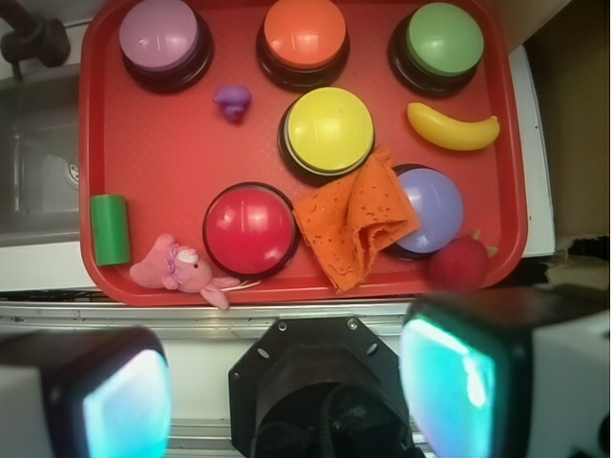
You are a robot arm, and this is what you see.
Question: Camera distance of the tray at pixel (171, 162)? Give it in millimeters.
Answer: I'd estimate 293 mm.

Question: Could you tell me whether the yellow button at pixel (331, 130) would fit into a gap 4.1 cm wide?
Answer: Nope.

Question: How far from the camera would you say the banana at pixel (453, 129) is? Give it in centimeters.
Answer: About 27.6 cm.

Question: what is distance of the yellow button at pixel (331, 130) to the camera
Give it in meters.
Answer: Estimated at 0.261 m.

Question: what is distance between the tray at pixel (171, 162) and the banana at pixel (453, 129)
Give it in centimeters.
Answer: It's about 26.1 cm.

